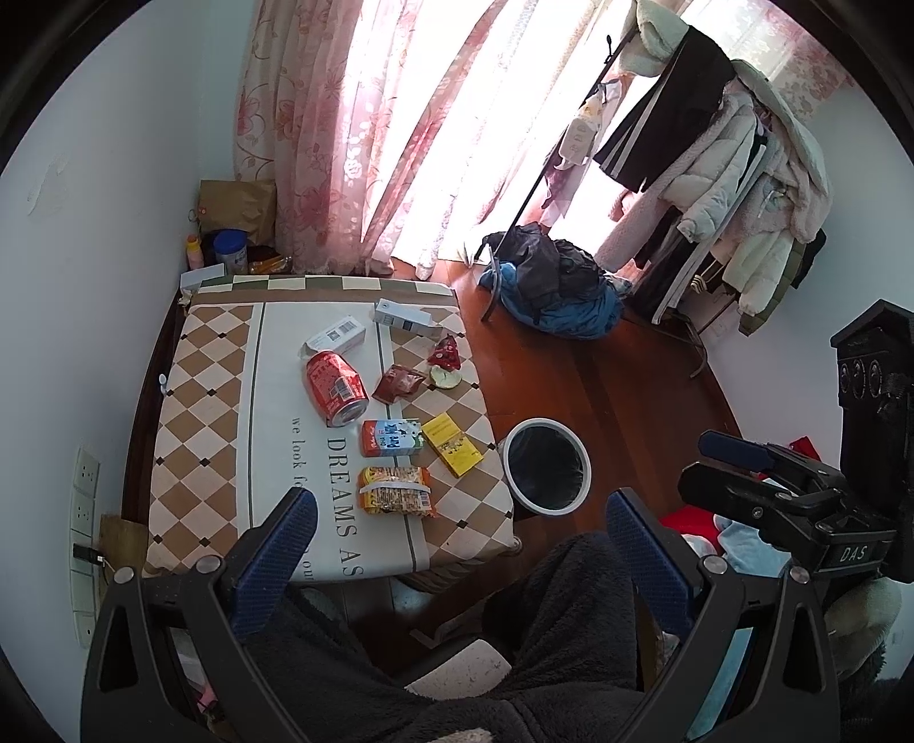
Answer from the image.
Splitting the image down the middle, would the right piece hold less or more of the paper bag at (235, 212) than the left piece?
less
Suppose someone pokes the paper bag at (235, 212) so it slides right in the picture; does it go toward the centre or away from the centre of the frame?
toward the centre
